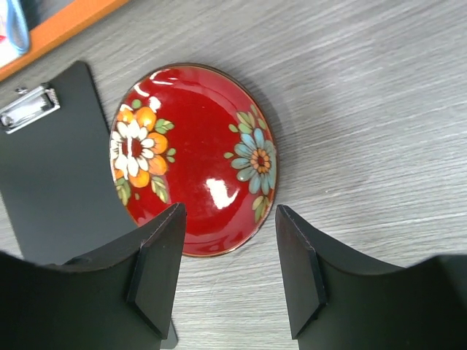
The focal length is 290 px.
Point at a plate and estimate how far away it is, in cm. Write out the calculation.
Location: (192, 141)
Edge pixels: (193, 64), (193, 256)
Size in the image = 256 − 64 = 192 px
Actual size ≈ 14.8 cm
Depth = focal length × actual size ÷ size in the image = 290 × 14.8 ÷ 192 = 22.4 cm
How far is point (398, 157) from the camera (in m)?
0.187
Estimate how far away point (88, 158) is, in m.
0.294
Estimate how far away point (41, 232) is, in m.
0.349
